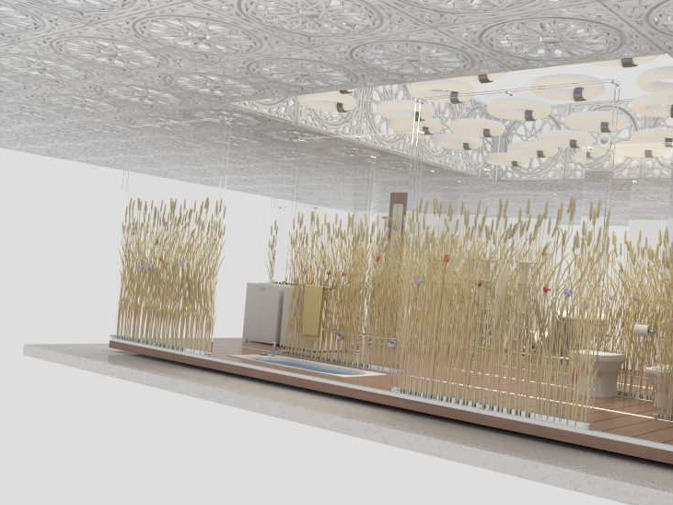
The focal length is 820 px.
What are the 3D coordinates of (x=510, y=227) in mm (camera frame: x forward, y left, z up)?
(6558, -1393, 202)

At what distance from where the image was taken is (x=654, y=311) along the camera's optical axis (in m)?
8.23

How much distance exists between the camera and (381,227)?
8.97 m

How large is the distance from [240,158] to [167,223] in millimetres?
4371

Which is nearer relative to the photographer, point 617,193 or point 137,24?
point 137,24

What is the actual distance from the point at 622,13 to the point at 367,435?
141 inches

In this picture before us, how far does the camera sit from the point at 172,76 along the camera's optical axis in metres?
7.99

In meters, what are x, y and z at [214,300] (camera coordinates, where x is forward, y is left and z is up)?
(8.87, 1.33, -0.53)

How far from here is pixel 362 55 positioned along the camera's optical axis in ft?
22.0

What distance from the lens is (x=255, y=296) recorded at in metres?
11.1

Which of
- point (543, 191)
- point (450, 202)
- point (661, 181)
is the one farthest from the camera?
point (661, 181)

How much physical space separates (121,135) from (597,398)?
7.68m

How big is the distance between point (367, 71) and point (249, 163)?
7066mm

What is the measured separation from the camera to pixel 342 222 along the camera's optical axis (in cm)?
934

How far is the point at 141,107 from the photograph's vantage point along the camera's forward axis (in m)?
9.74

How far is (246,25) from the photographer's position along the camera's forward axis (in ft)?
20.2

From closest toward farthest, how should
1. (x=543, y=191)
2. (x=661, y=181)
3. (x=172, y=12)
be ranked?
(x=172, y=12)
(x=543, y=191)
(x=661, y=181)

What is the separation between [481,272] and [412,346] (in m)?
0.91

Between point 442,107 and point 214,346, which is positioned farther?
point 214,346

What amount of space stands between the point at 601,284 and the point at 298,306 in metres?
4.33

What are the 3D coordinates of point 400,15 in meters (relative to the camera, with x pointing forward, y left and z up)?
(5.64, -0.43, 1.62)

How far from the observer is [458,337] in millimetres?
6783

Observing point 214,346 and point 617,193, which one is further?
point 214,346
